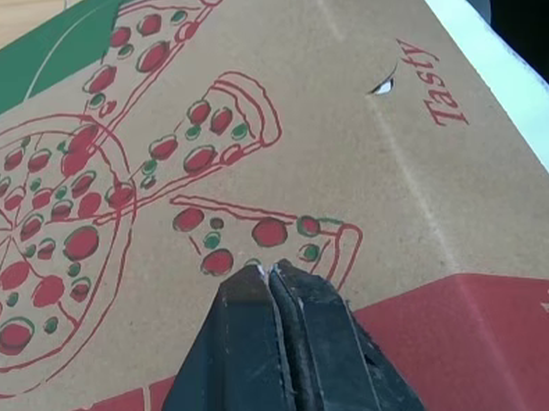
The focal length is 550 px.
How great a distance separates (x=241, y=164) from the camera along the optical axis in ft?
0.432

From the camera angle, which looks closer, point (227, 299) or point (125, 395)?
point (227, 299)

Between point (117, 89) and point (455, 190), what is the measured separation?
0.106m

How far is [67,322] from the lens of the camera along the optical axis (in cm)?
12.8

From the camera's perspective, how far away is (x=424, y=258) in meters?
0.103

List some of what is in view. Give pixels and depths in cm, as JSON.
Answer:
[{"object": "lid", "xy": [189, 104], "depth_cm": 15.0}]

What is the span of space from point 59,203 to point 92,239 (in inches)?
0.86

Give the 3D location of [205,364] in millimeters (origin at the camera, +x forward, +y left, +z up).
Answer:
(71, 9, -21)

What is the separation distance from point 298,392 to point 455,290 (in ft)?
0.143

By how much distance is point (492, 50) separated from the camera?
29.2 centimetres

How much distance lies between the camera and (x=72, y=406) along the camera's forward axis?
114mm

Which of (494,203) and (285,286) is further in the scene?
(494,203)

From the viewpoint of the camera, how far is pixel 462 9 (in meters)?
0.315

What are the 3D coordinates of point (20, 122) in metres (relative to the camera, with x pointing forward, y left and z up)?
(0.183, 0.088, 0.029)

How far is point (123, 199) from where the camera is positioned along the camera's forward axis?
14.2 centimetres

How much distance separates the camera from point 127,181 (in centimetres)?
14.5

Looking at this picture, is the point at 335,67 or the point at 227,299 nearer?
the point at 227,299

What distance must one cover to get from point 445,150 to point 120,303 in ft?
0.263
